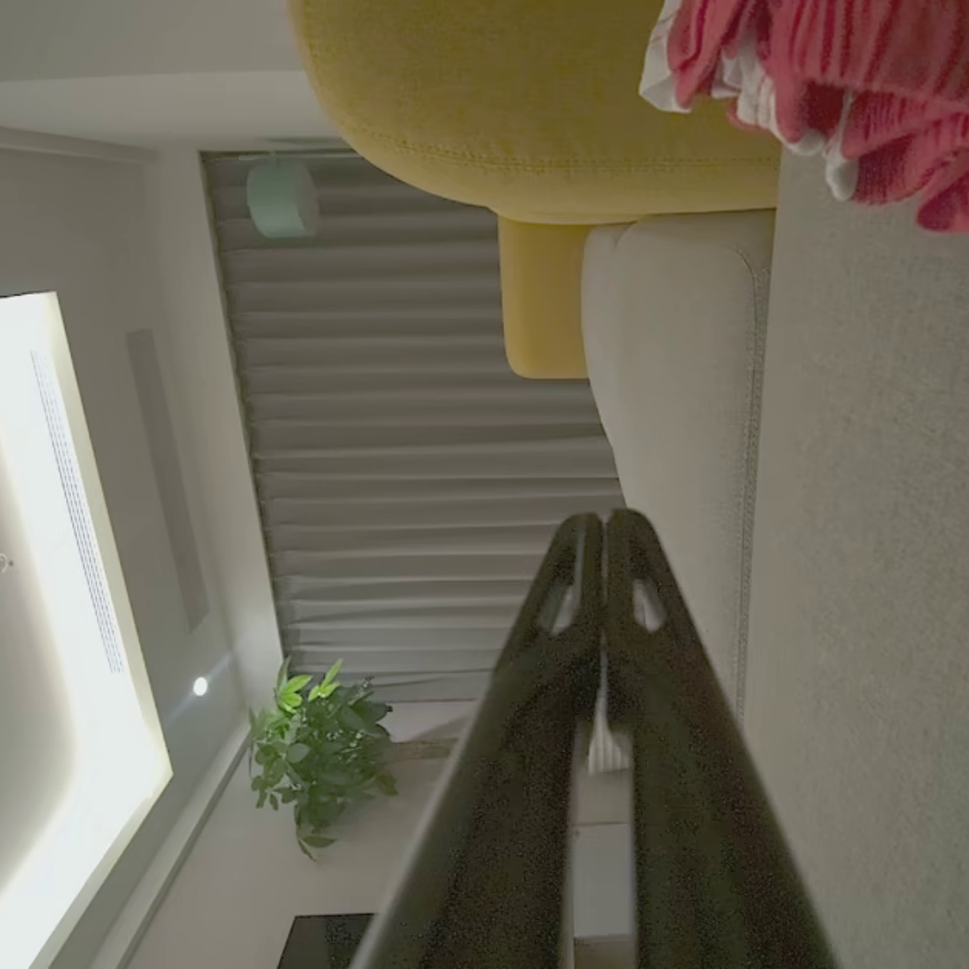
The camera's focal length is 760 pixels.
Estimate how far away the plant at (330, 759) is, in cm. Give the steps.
Physical span ≈ 60.4 cm
Edges: (253, 764), (382, 756)
Span in the image = √((382 − 253)² + (764 − 756)²) = 129 px
Depth = focal length × physical span / span in the image = 760 × 60.4 / 129 = 355.8 cm
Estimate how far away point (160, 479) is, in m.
3.778
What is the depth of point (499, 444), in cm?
409.4
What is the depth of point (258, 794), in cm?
364.9
